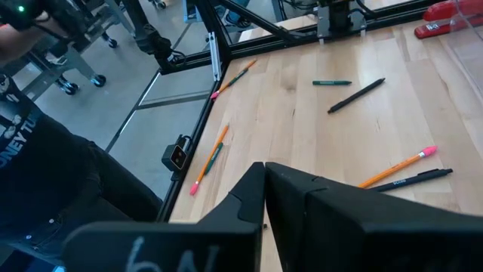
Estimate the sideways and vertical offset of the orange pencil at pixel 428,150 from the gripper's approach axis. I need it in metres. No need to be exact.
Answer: right 0.29m; down 0.10m
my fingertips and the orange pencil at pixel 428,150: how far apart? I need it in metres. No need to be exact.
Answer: 0.40m
